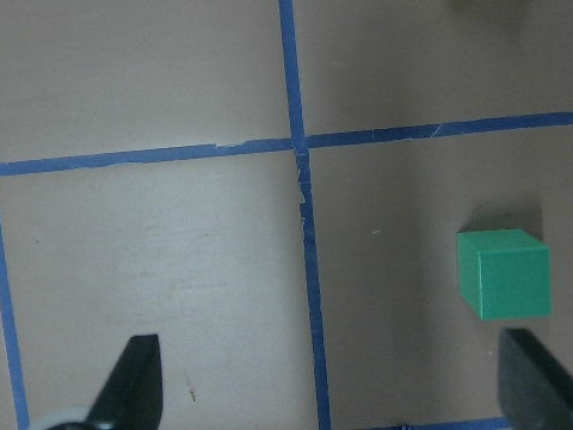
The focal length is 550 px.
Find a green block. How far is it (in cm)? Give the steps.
Pixel: (503, 265)
Edge pixels: (459, 276), (549, 272)
Apparent size = √((549 − 459)² + (276 − 272)²) = 90 px
Physical size ≈ 6.2 cm
Distance from the camera = focal length × physical size / apparent size = 550 × 6.2 / 90 = 37.9 cm
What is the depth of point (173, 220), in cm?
42.2
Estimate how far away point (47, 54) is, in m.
0.408
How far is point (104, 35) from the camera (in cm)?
40.6
